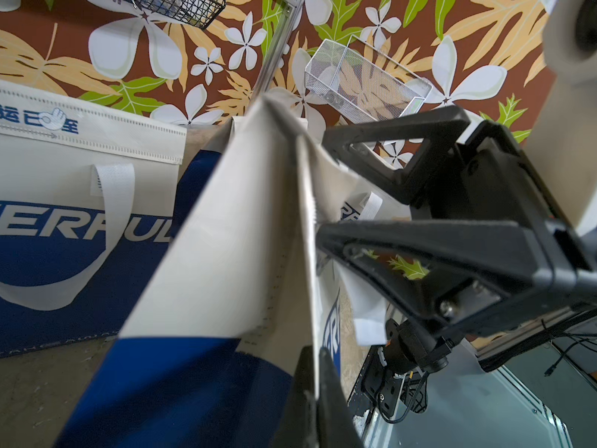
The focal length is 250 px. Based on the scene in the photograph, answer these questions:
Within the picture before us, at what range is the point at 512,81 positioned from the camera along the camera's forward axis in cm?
49.5

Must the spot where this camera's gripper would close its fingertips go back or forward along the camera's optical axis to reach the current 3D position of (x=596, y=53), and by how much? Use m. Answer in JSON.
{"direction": "back", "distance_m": 0.024}

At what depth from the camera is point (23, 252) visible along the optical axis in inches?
9.23

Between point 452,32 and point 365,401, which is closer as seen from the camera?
point 365,401

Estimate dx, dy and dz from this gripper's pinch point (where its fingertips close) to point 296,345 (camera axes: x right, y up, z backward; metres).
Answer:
(-0.008, -0.002, -0.018)

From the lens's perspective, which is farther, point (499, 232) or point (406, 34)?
point (406, 34)

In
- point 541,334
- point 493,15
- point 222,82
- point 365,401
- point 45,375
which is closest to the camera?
point 45,375

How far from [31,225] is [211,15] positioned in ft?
1.325

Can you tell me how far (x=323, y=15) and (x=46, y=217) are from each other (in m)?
0.768

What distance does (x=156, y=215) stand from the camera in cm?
26.2

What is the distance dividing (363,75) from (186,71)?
46.2cm

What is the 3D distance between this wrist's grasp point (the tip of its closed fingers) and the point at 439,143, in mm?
126

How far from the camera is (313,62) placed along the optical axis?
637 mm

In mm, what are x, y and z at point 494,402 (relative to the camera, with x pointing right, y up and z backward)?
(493, -418, -598)

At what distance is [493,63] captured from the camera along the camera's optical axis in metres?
0.505

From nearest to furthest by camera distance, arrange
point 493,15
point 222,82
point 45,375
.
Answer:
point 45,375, point 493,15, point 222,82

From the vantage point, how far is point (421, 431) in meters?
0.459

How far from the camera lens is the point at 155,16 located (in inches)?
20.87

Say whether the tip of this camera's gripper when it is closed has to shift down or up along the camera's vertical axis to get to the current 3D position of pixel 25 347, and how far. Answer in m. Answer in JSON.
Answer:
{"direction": "down", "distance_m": 0.072}

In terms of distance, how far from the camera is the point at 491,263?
0.266 ft

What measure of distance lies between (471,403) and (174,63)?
1026 mm

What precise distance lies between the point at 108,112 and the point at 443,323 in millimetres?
268

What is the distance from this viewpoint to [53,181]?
0.218 m

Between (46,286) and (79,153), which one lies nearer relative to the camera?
(79,153)

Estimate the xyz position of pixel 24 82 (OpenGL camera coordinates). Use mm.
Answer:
(-471, 230, -469)

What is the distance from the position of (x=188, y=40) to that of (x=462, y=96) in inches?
25.75

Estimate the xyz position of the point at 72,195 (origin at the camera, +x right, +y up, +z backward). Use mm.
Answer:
(-190, 23, -228)
